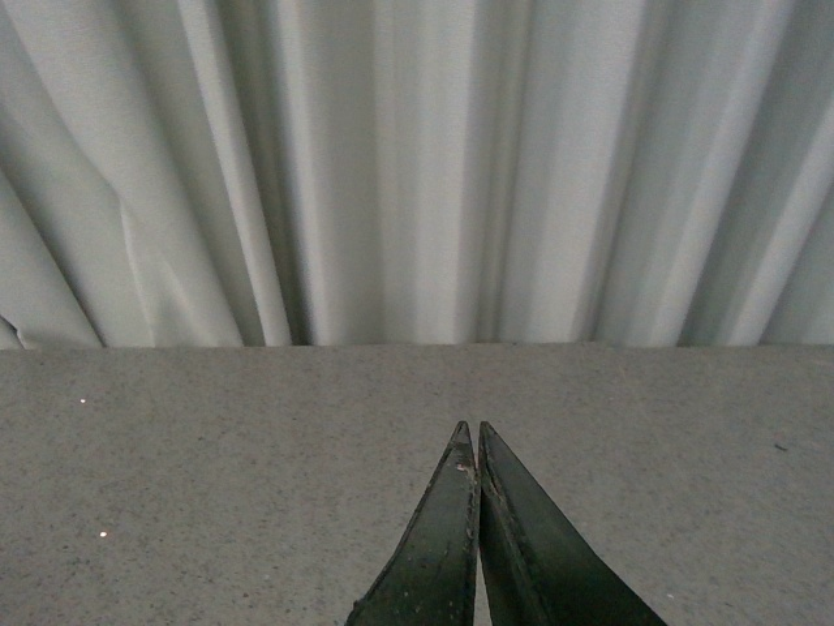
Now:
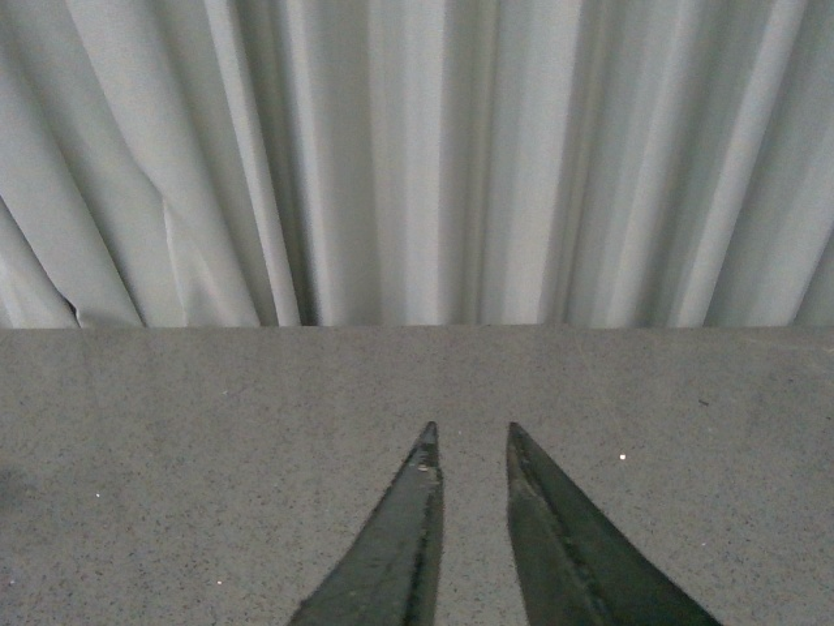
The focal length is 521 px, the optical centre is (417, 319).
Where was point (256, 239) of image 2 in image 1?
[236, 244]
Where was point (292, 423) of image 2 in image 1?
[285, 482]
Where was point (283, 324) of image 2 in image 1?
[270, 343]
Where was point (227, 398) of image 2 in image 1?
[203, 446]
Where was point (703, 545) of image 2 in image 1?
out of view
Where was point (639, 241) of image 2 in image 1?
[694, 248]
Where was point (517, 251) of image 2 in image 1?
[550, 258]
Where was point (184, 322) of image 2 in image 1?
[151, 341]
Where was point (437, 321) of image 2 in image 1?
[453, 339]
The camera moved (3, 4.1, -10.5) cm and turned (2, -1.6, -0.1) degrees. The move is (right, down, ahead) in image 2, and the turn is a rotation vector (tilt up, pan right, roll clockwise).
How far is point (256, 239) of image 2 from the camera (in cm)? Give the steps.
Same point in image 1: (236, 244)
Lens distortion: small
Corrected for the turn = (236, 244) rotated by (-2, 1.6, 0.1) degrees = (253, 263)
Disparity in y = 263 - 239 = 24 px
Pixels from centre = 263 - 319 = -56 px
Depth = (focal length * move down - pixels from centre * move ahead) / disparity = (521 * 4.1 - (-56) * (-10.5)) / 24 = (2136.1 - 588) / 24 = 1548.1 / 24 = 64.5 cm
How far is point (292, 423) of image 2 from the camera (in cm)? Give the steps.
Same point in image 1: (285, 482)
Lens distortion: small
Corrected for the turn = (285, 482) rotated by (-2, 1.6, 0.1) degrees = (299, 501)
Disparity in y = 501 - 423 = 78 px
Pixels from centre = 501 - 319 = 182 px
Depth = (focal length * move down - pixels from centre * move ahead) / disparity = (521 * 4.1 - 182 * (-10.5)) / 78 = (2136.1 - (-1911)) / 78 = 4047.1 / 78 = 51.9 cm
